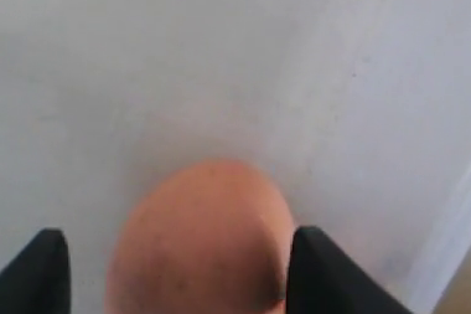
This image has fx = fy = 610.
> Where along the depth axis is the brown egg seen at (195, 283), counting from the camera? Report lengths in cm. Just the number.
12
